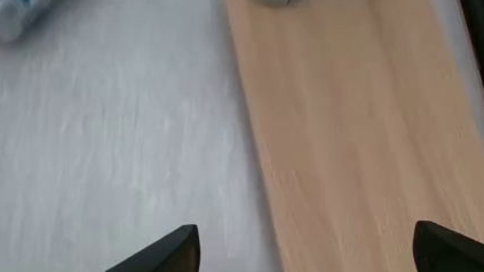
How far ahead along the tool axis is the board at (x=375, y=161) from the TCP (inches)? I'd say 8.0 in.
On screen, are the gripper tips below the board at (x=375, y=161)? Yes.
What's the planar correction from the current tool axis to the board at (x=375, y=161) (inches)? It's 2.9 in right and 1.4 in down in the gripper's frame.
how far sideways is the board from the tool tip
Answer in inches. For the board: 2.9 in right.
